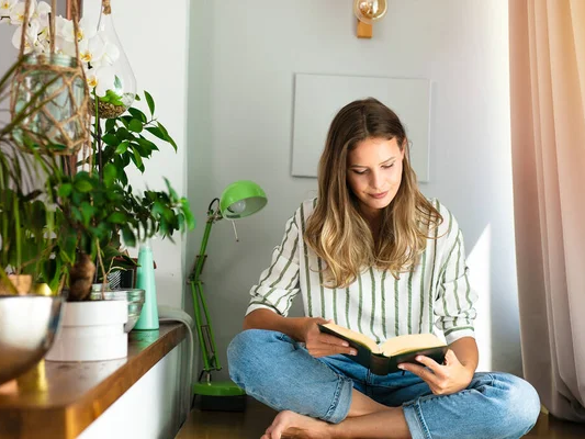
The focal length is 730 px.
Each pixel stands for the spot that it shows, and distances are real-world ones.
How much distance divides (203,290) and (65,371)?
1224 mm

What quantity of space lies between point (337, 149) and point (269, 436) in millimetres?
742

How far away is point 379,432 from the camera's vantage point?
1773 millimetres

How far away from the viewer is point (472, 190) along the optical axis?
2.52 meters

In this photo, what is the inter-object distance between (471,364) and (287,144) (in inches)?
41.3

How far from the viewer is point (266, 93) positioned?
2.50 meters

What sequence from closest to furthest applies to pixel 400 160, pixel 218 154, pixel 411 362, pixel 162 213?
pixel 162 213
pixel 411 362
pixel 400 160
pixel 218 154

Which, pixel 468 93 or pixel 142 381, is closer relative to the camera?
pixel 142 381

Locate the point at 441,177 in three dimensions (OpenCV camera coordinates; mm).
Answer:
(517, -146, 2525)

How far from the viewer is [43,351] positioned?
3.40ft

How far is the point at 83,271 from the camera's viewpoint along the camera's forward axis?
134 cm

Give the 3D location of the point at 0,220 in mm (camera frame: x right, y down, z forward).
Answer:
(-453, 1, 1133)

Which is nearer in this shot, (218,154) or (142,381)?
(142,381)

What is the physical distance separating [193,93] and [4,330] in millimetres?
1637

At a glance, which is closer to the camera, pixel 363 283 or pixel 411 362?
pixel 411 362

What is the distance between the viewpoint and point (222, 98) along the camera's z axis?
250 centimetres

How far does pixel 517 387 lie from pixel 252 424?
751 mm

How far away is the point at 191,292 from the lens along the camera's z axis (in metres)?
2.41

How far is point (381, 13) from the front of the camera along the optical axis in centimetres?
237

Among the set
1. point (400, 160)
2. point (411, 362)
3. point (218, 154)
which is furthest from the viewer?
point (218, 154)

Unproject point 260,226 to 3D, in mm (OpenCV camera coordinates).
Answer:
(-109, 24, 2493)

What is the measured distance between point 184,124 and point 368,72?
658mm

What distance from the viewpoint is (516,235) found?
231 centimetres
